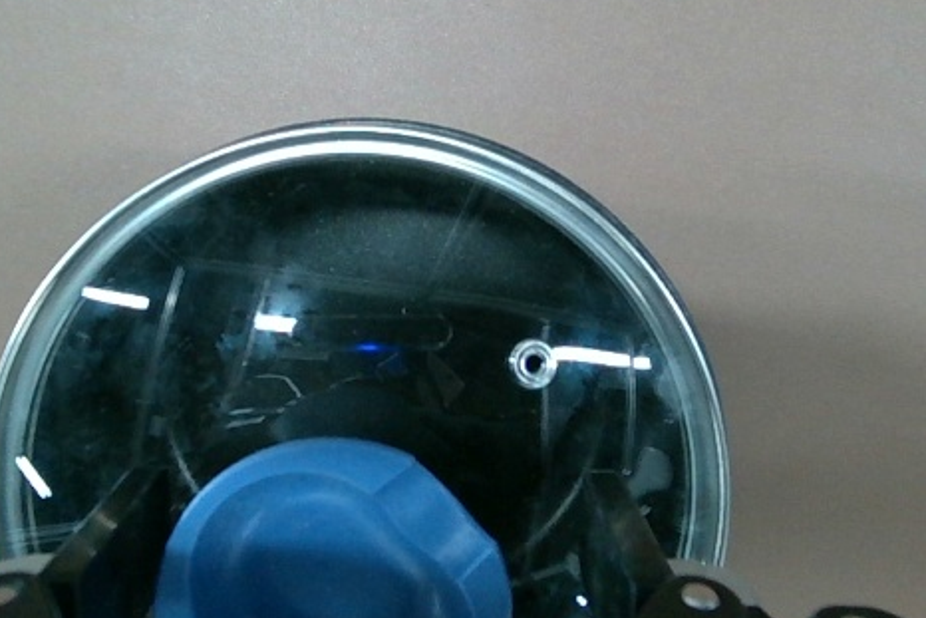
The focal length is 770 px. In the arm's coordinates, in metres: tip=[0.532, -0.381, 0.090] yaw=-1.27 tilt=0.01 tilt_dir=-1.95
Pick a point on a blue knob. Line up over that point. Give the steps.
Blue knob: at (324, 555)
Where the gripper would land: (377, 492)
Error right in the picture ≈ -0.007 m
Error up in the picture ≈ 0.003 m
Picture right, in the arm's axes = (cos(yaw), sin(yaw)) = (cos(-1.27), sin(-1.27)) = (0.296, -0.955)
Picture up, in the arm's axes = (-sin(yaw), cos(yaw)) = (0.955, 0.296)
Move = error right × picture right + error up × picture up = -0.007 × (0.296, -0.955) + 0.003 × (0.955, 0.296) = (0.001, 0.008) m
Target = tip + move = (0.532, -0.381) + (0.001, 0.008) = (0.533, -0.373) m
Length of the move = √(0.001² + 0.008²) = 0.008 m
Already lined up (within 0.02 m)? 0.008 < 0.02, so yes
